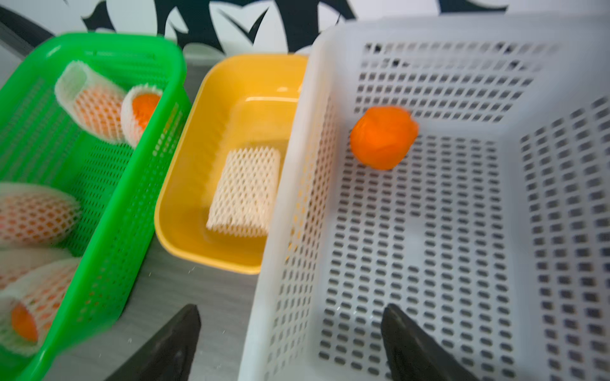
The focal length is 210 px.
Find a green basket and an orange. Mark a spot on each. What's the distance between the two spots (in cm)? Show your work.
Green basket: at (106, 233), depth ~ 20.2 cm
Orange: at (384, 132), depth ~ 21.8 cm
Gap across the image ~ 28.5 cm
Depth gap = 21.8 - 20.2 = 1.6 cm
Distance = sqrt(gap across the image**2 + depth gap**2) = sqrt(28.5**2 + 1.6**2) = 28.5 cm
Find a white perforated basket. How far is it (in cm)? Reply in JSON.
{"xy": [471, 236], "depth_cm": 23.0}
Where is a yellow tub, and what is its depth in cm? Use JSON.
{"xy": [244, 107], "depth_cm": 33.7}
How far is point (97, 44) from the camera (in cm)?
29.6
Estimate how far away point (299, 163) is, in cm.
17.7
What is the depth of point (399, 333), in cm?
8.4
